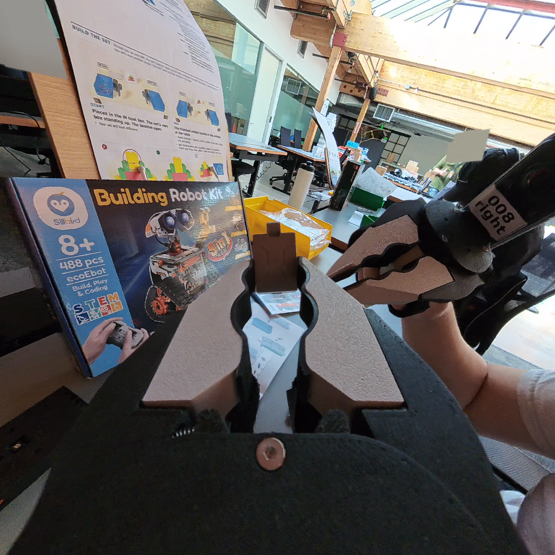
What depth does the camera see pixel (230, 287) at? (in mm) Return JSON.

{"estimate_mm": 107}

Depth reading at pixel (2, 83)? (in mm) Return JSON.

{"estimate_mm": 1006}

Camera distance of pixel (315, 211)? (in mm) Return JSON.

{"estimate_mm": 1274}

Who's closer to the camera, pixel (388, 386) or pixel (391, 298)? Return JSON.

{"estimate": "pixel (388, 386)"}

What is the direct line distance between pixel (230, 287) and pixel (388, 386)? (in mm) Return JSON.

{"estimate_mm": 70}

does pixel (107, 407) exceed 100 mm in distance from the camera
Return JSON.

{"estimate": false}

